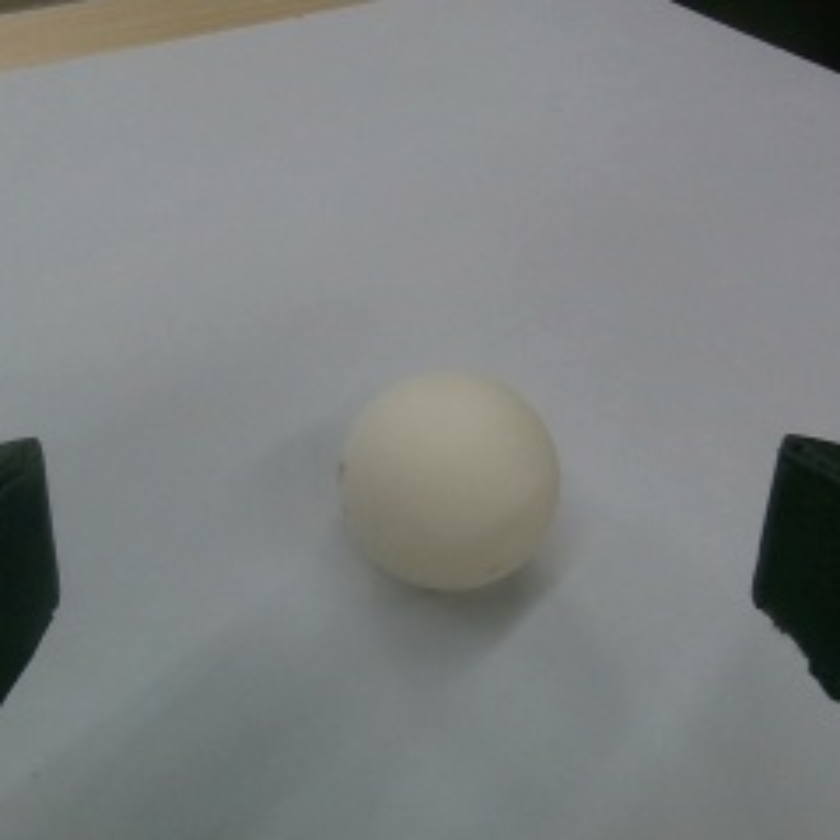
The white ball at (453, 453) has a width of 37 millimeters.
The white ball at (453, 453) sits 125 millimeters from the camera.
